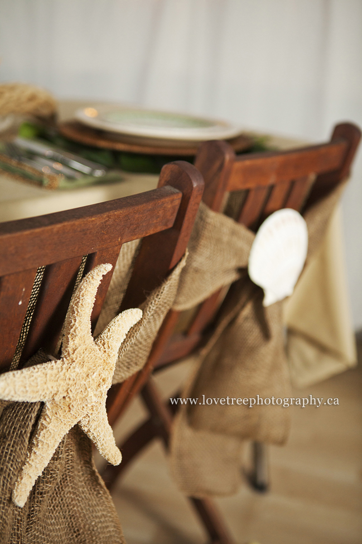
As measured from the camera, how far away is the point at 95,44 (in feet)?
6.36

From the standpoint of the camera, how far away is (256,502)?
4.10 feet

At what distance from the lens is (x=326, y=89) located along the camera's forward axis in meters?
1.72

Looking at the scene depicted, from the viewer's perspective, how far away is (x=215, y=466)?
3.20ft

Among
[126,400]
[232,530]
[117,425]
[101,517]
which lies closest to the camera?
[101,517]

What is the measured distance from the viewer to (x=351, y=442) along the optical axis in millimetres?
1473

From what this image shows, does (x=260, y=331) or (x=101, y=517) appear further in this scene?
(x=260, y=331)

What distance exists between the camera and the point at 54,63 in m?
2.01

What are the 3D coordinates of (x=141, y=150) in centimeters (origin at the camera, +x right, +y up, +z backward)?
(-6, 20, -76)

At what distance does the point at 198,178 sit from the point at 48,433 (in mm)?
303

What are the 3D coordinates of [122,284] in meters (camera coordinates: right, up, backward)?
(-0.08, -0.02, -0.62)

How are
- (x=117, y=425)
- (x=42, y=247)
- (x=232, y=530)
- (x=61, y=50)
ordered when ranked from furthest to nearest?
1. (x=61, y=50)
2. (x=117, y=425)
3. (x=232, y=530)
4. (x=42, y=247)

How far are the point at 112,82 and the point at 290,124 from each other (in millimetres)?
780

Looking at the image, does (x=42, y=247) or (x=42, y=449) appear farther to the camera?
(x=42, y=449)

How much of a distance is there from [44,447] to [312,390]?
142cm

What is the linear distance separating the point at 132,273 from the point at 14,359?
17 cm

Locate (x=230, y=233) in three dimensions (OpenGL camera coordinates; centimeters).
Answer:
(7, 6, -66)

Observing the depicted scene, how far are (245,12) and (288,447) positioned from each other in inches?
60.3

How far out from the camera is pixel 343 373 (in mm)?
1797

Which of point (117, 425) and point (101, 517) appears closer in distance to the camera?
point (101, 517)

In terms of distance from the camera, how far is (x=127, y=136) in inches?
32.5

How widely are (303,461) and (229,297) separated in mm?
775

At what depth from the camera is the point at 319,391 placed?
1693 mm
